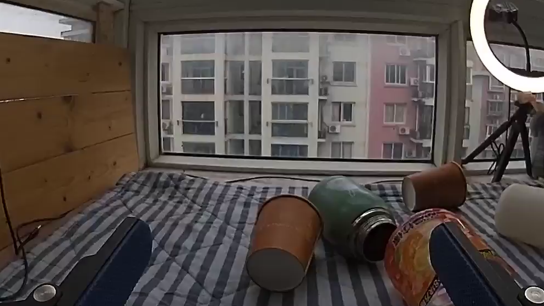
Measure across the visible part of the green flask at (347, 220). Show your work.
Physical span ≈ 7.7 cm
Edge pixels: (333, 248), (366, 188)
Span in pixels = √((366 - 333)² + (248 - 188)²) = 68 px
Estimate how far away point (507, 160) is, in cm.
57.4
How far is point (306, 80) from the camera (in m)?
0.744
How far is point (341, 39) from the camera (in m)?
0.724
